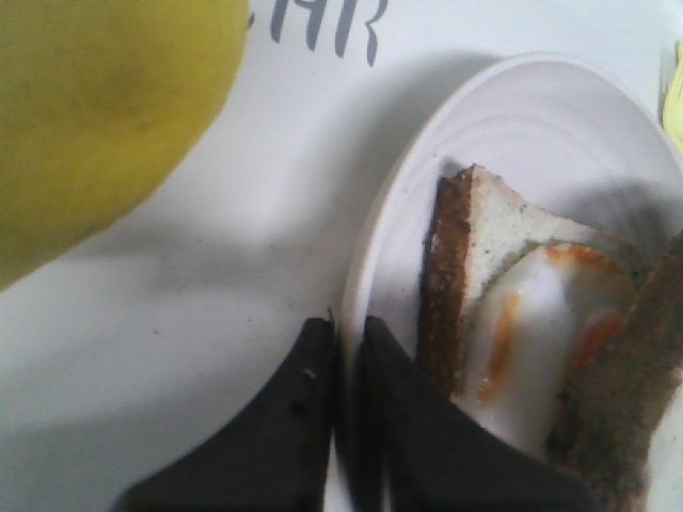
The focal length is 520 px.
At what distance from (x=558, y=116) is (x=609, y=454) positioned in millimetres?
113

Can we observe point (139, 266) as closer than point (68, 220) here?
No

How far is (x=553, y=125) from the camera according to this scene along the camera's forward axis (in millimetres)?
192

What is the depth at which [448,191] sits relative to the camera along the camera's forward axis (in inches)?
6.44

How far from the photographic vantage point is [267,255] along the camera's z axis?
0.14 m

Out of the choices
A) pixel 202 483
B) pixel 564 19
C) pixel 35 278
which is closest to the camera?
pixel 202 483

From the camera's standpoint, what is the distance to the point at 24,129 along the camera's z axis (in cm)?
6.3

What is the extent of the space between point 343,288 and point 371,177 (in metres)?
0.04

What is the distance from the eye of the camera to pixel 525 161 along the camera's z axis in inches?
7.61

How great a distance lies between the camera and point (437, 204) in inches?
6.60

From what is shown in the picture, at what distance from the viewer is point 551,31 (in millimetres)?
230

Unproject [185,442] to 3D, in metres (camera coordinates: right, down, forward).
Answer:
(-0.038, 0.050, 0.126)

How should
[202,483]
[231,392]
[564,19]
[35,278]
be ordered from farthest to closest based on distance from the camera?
[564,19], [231,392], [35,278], [202,483]

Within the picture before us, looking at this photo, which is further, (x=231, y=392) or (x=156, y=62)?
(x=231, y=392)

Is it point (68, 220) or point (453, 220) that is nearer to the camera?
point (68, 220)

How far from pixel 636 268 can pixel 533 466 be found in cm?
16.2

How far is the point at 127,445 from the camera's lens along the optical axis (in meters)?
0.12

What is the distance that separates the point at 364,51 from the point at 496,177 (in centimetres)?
5.8

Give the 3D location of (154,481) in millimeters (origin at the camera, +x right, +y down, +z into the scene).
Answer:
(-22, 29, 61)

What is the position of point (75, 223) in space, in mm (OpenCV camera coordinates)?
(-38, -1, 76)

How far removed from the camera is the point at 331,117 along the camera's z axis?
0.16m

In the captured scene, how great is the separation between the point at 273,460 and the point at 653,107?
284 millimetres

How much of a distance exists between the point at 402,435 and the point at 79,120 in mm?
59
